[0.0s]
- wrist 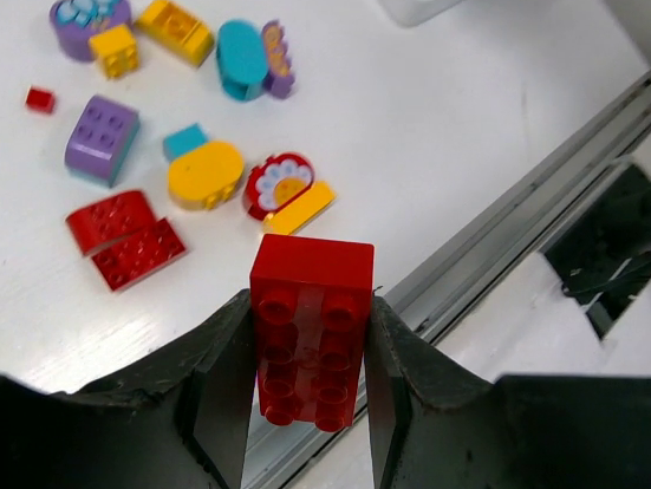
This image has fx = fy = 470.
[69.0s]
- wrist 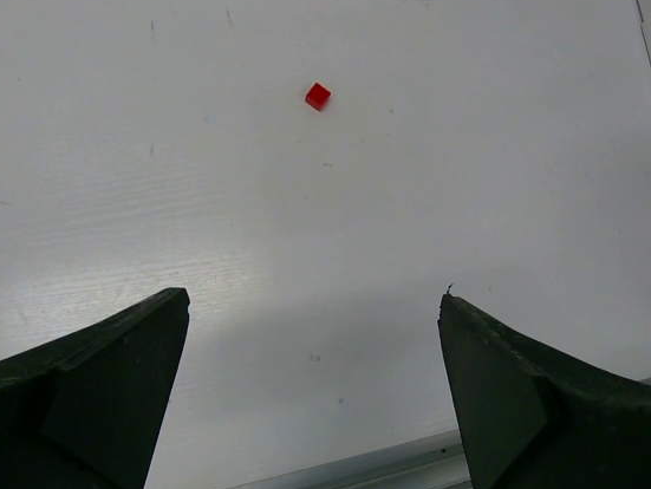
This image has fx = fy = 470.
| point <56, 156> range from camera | 14.2 inches. |
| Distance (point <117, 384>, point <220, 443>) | 11.0 inches. |
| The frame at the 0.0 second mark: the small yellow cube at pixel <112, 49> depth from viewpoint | 14.6 inches. |
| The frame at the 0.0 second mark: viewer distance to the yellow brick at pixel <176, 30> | 15.8 inches. |
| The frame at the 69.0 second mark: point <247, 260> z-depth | 14.7 inches. |
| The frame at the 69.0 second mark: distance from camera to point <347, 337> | 14.9 inches. |
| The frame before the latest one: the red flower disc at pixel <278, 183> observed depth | 15.3 inches. |
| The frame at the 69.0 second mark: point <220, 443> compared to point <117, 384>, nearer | Point <117, 384>. |
